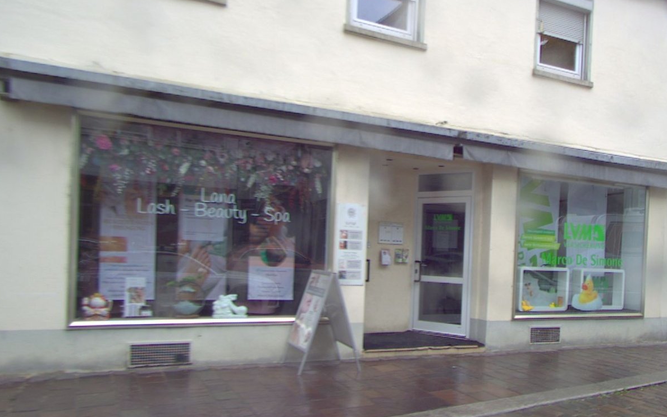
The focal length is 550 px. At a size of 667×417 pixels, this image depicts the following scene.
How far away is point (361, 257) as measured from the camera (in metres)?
7.19

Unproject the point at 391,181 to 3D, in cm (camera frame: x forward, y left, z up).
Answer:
(878, -93, 41)

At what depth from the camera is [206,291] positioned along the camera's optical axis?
23.2ft

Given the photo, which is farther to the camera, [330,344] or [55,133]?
[330,344]

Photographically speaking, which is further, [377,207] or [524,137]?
[377,207]

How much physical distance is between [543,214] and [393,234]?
249cm

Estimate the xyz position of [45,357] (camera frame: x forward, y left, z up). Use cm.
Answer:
(585, 293, -147)

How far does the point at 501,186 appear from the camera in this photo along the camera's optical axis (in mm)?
7960

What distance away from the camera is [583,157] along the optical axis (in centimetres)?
829

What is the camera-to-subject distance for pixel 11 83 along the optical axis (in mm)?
5775

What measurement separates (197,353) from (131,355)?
2.22ft

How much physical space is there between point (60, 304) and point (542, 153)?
6435 mm

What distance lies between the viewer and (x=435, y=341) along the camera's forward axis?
24.6 ft

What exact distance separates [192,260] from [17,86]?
8.17 ft

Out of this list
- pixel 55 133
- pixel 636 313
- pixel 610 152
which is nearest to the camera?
pixel 55 133

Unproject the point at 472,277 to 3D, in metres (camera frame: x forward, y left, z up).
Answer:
(8.05, -2.08, -0.99)

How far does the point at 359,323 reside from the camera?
23.3ft

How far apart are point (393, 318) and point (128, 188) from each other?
4.27 m

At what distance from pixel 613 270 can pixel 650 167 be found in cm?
175

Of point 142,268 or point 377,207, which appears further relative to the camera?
point 377,207

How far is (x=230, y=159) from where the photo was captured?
6.77m

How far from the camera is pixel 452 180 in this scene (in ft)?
33.2

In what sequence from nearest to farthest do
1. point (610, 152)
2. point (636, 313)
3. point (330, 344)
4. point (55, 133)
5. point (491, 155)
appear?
point (55, 133)
point (330, 344)
point (491, 155)
point (610, 152)
point (636, 313)
